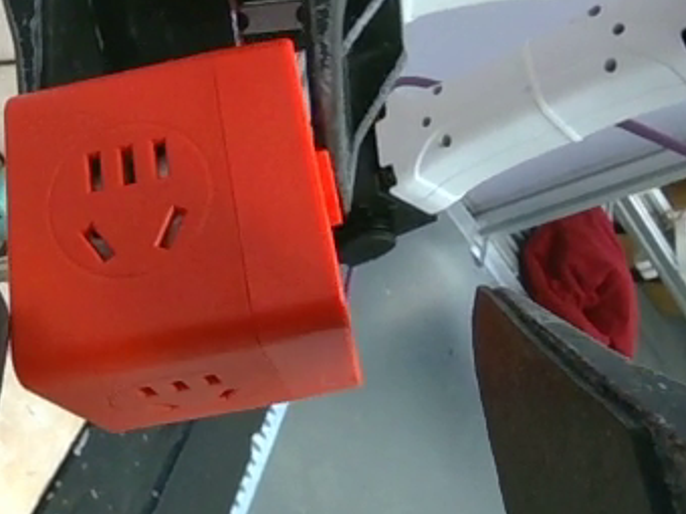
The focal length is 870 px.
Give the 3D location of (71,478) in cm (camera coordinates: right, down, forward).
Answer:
(-14.9, 12.1, 47.3)

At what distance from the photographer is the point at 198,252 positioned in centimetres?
15.1

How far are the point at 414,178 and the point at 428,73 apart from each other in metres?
0.376

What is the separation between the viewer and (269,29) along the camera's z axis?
0.254 metres

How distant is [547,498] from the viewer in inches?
4.66

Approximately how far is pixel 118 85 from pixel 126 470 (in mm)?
382

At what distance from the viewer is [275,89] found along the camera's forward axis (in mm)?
162

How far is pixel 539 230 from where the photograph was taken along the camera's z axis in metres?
1.032

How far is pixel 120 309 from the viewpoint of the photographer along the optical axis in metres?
0.148

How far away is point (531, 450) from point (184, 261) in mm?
64

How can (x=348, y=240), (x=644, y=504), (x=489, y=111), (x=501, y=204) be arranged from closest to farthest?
(x=644, y=504) → (x=489, y=111) → (x=348, y=240) → (x=501, y=204)

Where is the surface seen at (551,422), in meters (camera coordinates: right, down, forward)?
(0.026, 0.020, 0.115)

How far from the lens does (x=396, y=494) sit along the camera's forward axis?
27.98 inches

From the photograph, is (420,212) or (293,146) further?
(420,212)

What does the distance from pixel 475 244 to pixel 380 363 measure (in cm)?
26.0

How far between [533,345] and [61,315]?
0.079 metres

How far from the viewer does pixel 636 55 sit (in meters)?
0.456

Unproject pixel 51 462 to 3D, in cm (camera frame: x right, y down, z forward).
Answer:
(-15.8, 11.1, 46.5)

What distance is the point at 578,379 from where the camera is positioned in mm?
106

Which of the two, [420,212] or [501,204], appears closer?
[420,212]

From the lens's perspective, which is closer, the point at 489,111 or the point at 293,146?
the point at 293,146

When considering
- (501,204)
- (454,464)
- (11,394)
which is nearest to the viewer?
(11,394)

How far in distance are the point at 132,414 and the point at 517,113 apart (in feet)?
1.233
